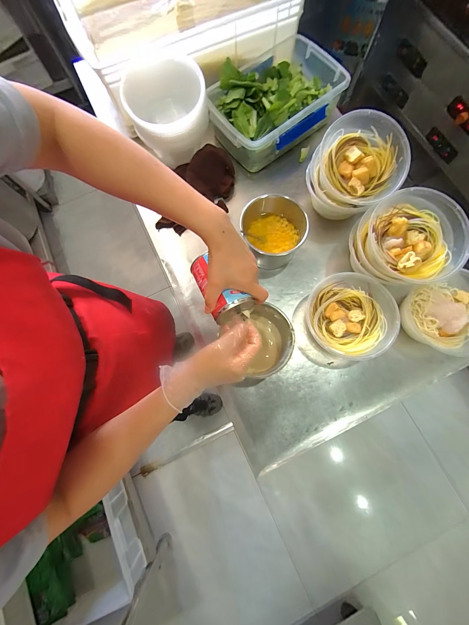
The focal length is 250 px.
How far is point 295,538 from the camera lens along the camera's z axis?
119.3cm

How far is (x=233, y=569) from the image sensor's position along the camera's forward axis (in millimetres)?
1126

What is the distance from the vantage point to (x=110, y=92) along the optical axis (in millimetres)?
558

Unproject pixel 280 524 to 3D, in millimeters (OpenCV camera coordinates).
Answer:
(220, 1017, 1186)

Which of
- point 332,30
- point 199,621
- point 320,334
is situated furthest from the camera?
point 199,621

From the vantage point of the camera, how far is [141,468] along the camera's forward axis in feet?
3.909

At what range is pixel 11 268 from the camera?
21.6 centimetres

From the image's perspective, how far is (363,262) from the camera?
0.491 meters

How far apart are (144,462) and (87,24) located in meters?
1.589

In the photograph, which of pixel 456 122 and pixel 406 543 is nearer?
pixel 456 122

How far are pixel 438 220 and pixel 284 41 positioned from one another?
0.567m

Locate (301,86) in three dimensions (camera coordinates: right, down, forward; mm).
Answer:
(166, -563, 617)

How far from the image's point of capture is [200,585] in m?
1.110

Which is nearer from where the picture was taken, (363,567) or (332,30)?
(332,30)

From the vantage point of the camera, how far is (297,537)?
119.0 centimetres

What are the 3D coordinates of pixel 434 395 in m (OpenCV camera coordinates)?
(1.046, 0.437, 1.297)

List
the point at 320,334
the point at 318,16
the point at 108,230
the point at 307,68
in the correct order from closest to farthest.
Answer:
1. the point at 320,334
2. the point at 307,68
3. the point at 318,16
4. the point at 108,230

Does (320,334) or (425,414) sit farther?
(425,414)

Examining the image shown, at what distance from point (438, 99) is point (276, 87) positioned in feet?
2.406

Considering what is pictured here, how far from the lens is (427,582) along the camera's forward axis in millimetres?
1053

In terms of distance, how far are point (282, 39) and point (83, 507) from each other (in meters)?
0.985

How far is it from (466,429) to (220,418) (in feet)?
4.055

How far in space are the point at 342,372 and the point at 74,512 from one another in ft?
1.586
